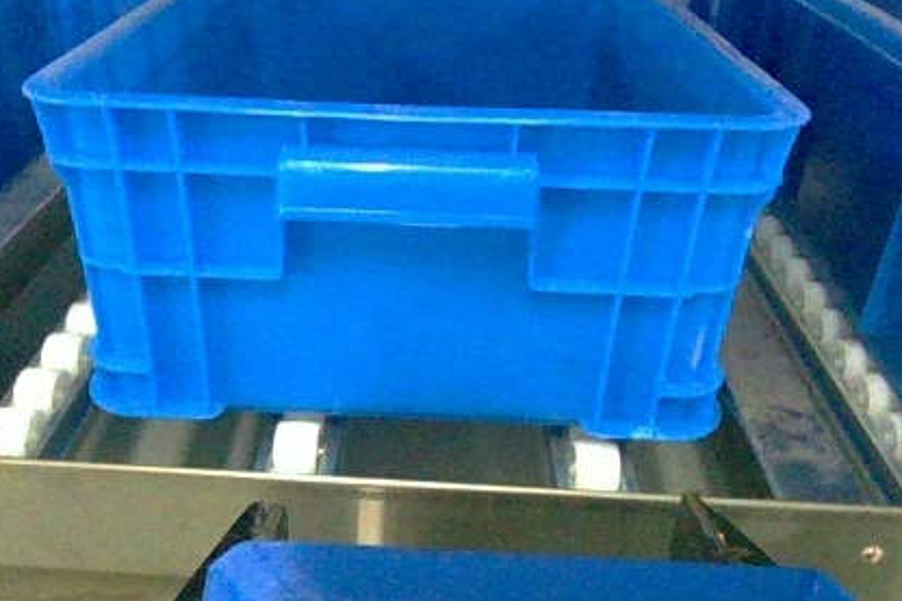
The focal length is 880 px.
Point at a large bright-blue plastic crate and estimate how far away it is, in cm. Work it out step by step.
Position in the image: (434, 183)
Edges: (62, 173), (764, 202)
Span in the image = sqrt((764 - 62)^2 + (202 - 173)^2) = 703 px
Actual span: about 29.0 cm
Depth = focal length * actual span / span in the image = 880 * 29.0 / 703 = 36.3 cm
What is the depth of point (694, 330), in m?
0.392
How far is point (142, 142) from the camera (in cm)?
35.4
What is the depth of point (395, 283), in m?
0.382
